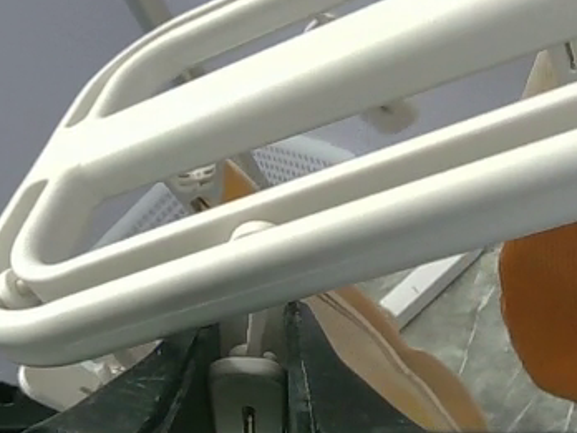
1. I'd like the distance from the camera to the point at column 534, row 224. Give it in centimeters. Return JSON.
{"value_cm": 9.7}
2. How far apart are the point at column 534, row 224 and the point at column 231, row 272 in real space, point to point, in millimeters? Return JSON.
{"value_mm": 48}
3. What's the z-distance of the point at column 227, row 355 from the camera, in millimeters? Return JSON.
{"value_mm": 107}
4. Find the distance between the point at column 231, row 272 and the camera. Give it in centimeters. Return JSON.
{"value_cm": 10.7}
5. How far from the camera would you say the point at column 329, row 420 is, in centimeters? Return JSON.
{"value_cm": 8.0}
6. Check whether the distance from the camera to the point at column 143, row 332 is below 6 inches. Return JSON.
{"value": true}
